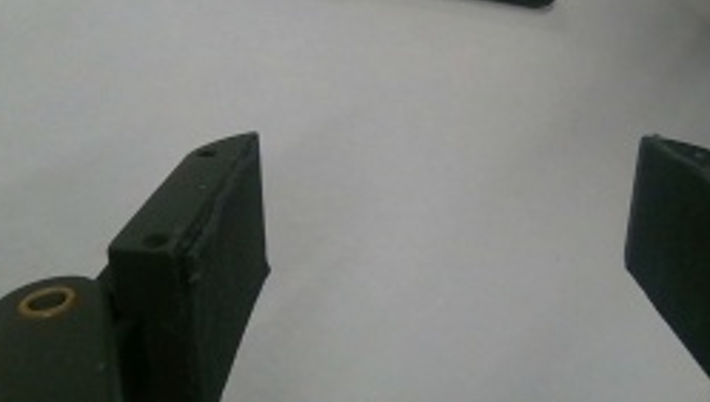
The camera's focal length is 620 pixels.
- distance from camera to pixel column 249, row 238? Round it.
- 10 centimeters
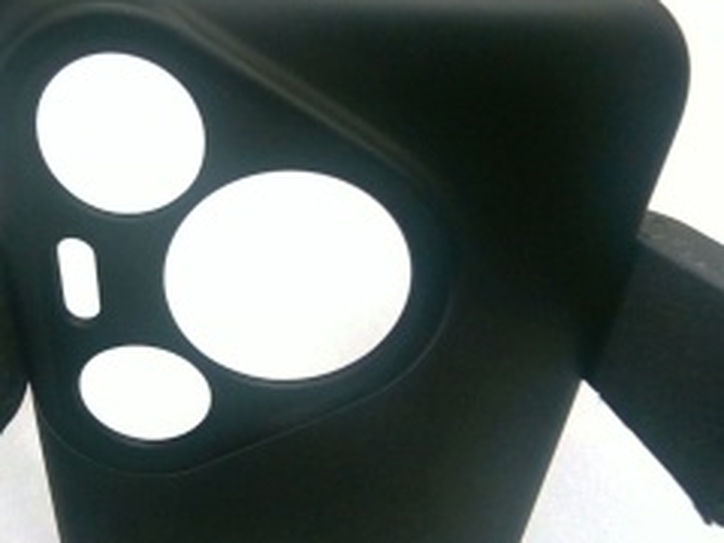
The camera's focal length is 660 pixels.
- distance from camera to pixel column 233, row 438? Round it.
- 9 centimeters
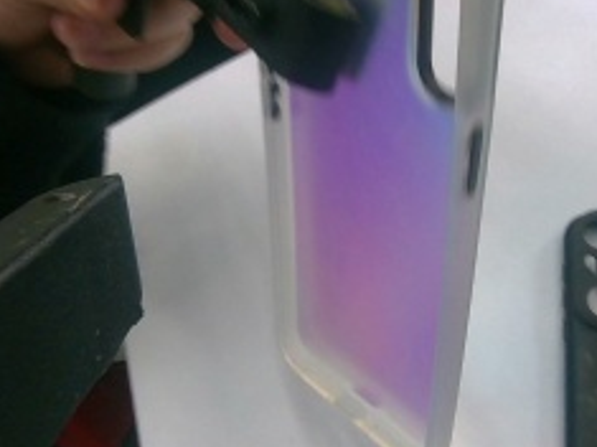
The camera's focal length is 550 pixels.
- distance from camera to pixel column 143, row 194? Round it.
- 43 centimeters
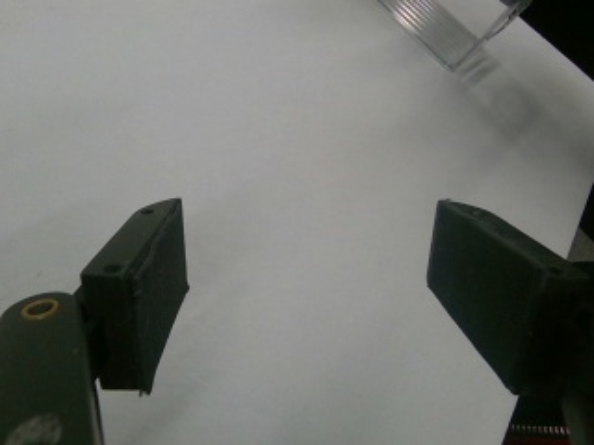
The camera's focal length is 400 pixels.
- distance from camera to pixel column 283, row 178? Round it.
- 21 centimeters
